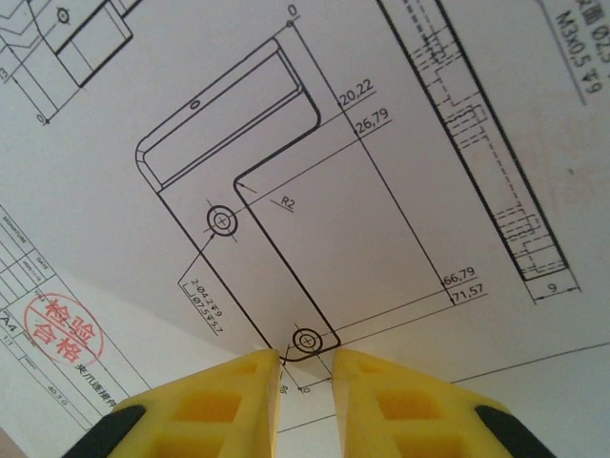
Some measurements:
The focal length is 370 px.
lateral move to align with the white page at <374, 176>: 1.2 cm right
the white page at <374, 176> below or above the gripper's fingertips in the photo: above
